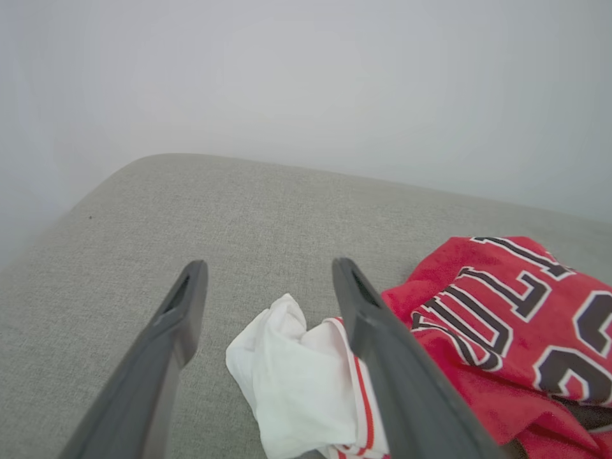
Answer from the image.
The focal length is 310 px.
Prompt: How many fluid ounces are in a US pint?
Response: There are 16 US fluid ounces in a US pint.

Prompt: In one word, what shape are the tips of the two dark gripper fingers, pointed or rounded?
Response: Rounded

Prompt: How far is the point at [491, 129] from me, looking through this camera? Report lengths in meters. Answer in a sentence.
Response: It's 0.573 m away.

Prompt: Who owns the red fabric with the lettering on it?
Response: I can't tell who owns it from the photo.

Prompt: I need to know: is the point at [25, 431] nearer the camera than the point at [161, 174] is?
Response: Yes.

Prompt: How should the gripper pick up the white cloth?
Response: Pinch a raised fold gently and lift it slowly so the fabric doesn't slip or snag.

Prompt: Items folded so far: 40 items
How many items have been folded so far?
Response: So far, 40 items have been folded.

